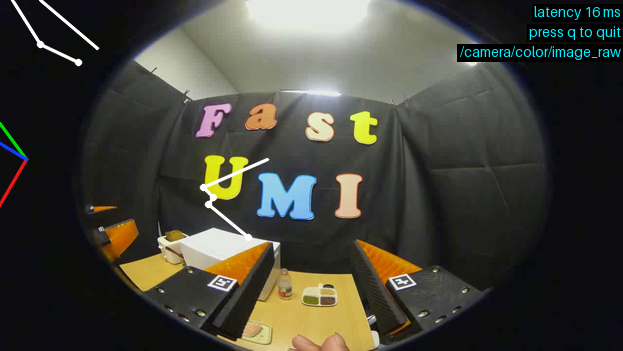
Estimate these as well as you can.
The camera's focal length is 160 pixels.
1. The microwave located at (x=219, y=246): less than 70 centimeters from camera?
yes
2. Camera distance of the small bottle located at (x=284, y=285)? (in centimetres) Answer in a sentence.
The small bottle located at (x=284, y=285) lies at roughly 46.1 centimeters from the camera.
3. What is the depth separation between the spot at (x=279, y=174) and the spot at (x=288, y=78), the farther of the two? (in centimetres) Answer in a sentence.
Measured from the camera, the spot at (x=288, y=78) sits behind the spot at (x=279, y=174) by 126.6 centimeters.
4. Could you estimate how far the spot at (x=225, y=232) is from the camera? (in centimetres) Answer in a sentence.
Judging by eye, the spot at (x=225, y=232) is 64.5 centimeters from the camera.
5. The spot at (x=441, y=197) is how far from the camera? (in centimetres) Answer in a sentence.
The estimated depth of the spot at (x=441, y=197) from the camera is 53.4 centimeters.
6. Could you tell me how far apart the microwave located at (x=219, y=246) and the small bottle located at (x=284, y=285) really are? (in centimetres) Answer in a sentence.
Measured in 3D, the distance from the microwave located at (x=219, y=246) to the small bottle located at (x=284, y=285) is 31.2 centimeters.
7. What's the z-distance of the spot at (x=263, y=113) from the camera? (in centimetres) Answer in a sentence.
The spot at (x=263, y=113) has a depth from the camera of 93.0 centimeters.
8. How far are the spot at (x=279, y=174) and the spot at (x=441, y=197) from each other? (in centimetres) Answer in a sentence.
Measured point to point, the spot at (x=279, y=174) and the spot at (x=441, y=197) are 86.2 centimeters apart.
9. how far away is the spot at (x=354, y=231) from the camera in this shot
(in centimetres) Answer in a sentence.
The spot at (x=354, y=231) is at a depth of 82.2 centimeters.
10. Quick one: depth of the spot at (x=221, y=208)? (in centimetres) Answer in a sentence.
The estimated depth of the spot at (x=221, y=208) from the camera is 82.6 centimeters.
